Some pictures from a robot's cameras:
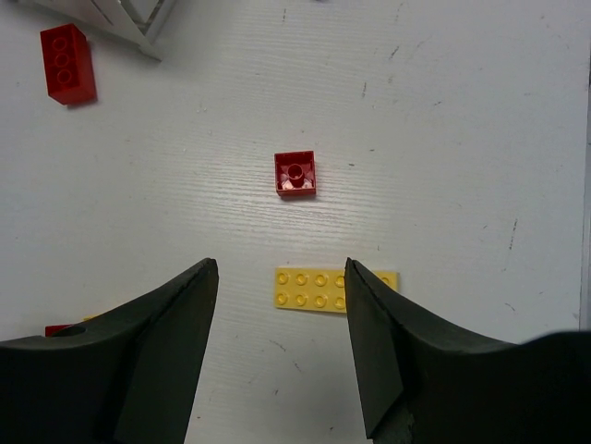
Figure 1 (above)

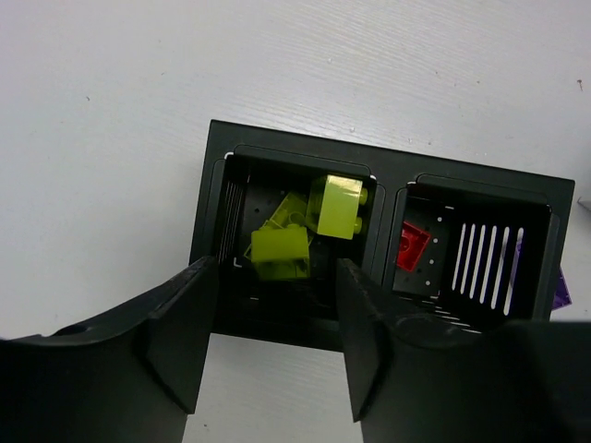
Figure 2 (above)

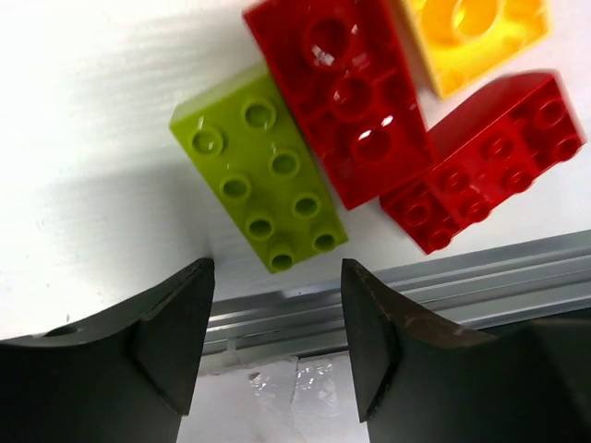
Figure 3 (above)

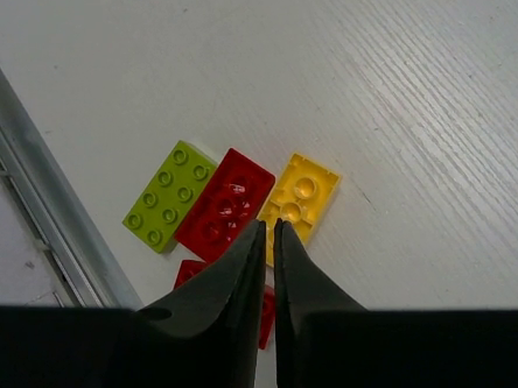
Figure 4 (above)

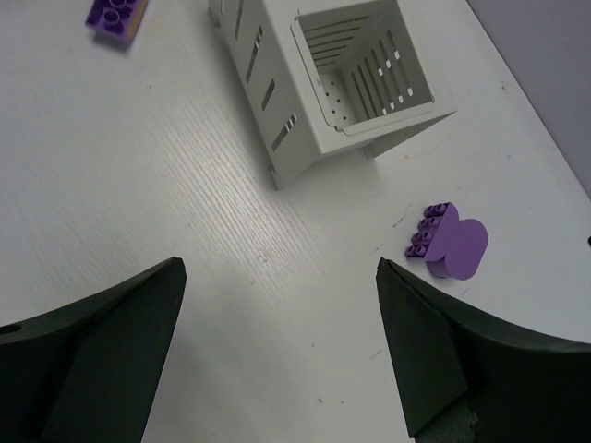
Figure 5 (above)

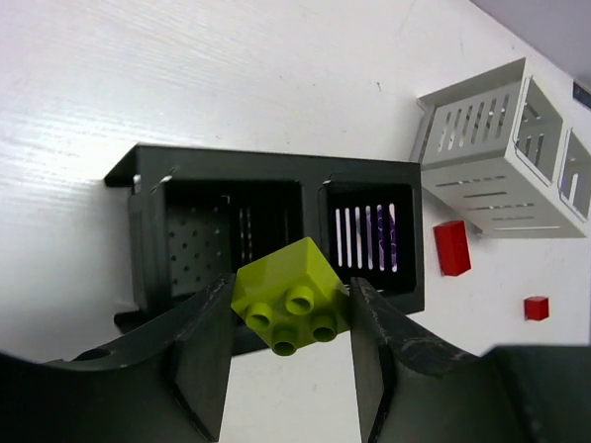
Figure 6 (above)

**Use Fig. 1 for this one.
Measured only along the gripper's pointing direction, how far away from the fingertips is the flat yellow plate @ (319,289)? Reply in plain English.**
Something like 5.8 cm.

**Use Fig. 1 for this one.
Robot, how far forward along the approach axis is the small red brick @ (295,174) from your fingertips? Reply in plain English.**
Around 14.2 cm to go.

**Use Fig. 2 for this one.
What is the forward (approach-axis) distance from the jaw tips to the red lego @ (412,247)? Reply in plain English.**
Something like 8.1 cm.

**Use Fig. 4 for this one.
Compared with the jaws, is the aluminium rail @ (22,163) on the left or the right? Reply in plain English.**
Going by the photo, left.

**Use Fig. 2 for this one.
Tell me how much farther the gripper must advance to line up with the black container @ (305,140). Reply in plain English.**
Close to 6.6 cm.

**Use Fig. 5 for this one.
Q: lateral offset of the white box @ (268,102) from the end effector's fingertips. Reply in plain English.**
That's 1.6 cm to the left.

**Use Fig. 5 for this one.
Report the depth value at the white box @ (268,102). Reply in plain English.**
27.3 cm, roughly.

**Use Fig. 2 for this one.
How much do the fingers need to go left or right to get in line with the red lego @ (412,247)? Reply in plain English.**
9.9 cm to the right, more or less.

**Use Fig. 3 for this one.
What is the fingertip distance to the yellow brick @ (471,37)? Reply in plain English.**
The gap is 10.1 cm.

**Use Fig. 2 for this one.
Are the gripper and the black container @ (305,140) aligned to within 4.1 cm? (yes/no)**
yes

